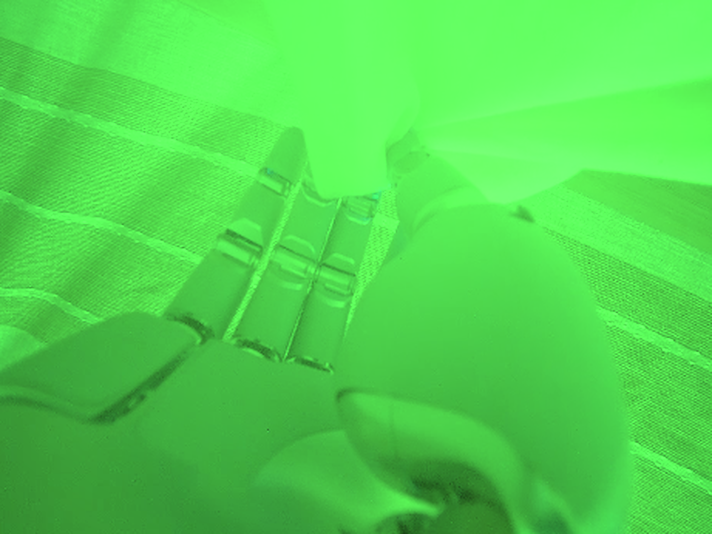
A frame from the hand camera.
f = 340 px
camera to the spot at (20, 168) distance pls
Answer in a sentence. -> It's roughly 40.1 cm from the lens.
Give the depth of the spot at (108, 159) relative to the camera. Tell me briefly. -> About 39.0 cm.
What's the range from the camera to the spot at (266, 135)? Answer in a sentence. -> It's 37.2 cm away.
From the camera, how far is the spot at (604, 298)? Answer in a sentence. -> Its depth is about 36.2 cm.
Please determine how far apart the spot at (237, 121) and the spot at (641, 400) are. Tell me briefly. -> About 51.7 cm apart.
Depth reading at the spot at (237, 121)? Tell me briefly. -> 37.3 cm.
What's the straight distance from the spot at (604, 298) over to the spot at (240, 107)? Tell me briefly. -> Straight line: 42.7 cm.
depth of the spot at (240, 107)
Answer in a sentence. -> Its depth is about 37.1 cm.
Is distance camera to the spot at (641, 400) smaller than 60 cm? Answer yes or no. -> Yes
